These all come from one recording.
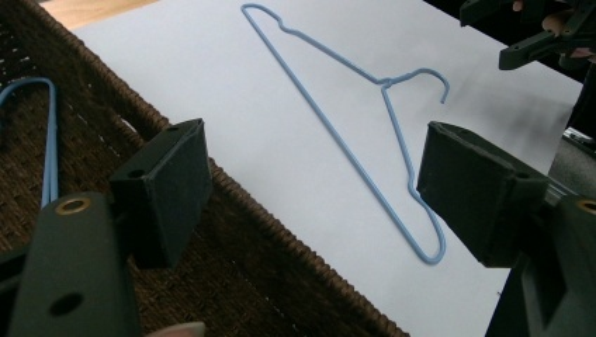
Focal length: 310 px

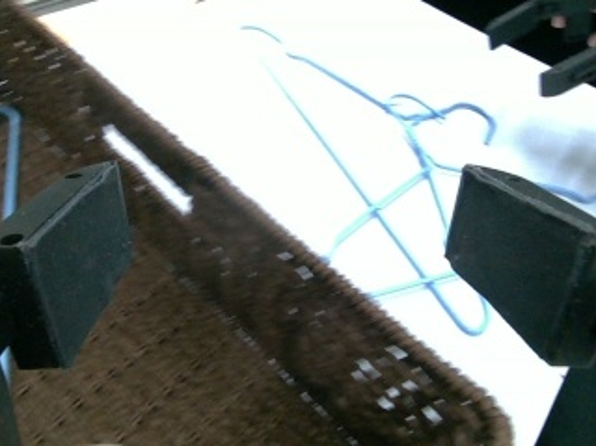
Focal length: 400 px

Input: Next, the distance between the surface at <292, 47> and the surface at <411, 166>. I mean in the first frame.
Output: 209 millimetres.
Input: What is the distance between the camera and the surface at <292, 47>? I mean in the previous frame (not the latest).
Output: 384 millimetres.
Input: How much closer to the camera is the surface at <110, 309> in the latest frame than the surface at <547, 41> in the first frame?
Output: 40 millimetres.
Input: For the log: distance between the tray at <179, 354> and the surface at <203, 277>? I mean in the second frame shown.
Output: 46 millimetres.
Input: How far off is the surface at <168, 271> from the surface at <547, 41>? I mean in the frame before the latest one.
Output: 371 millimetres.
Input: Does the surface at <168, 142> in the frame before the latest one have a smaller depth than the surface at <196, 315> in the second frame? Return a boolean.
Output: True
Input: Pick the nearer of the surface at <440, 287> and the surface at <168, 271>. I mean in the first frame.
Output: The surface at <168, 271>.
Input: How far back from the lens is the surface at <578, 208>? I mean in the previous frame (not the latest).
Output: 66 millimetres.
